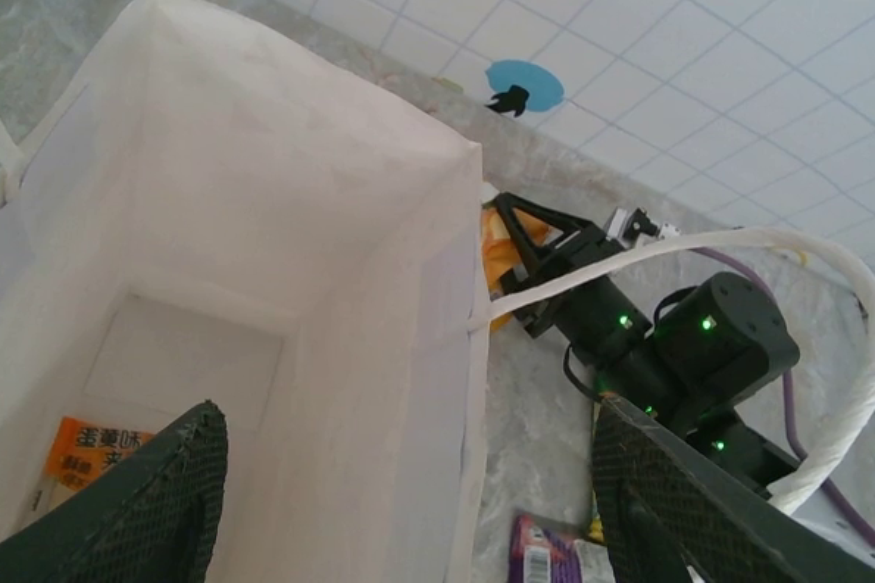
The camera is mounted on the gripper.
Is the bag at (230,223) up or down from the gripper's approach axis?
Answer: It's down.
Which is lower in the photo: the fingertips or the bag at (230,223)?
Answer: In the photo, the fingertips appear lower than the bag at (230,223).
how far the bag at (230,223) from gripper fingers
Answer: Around 22.5 cm, I'd say.
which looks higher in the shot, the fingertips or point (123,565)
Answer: The fingertips are higher in the shot.
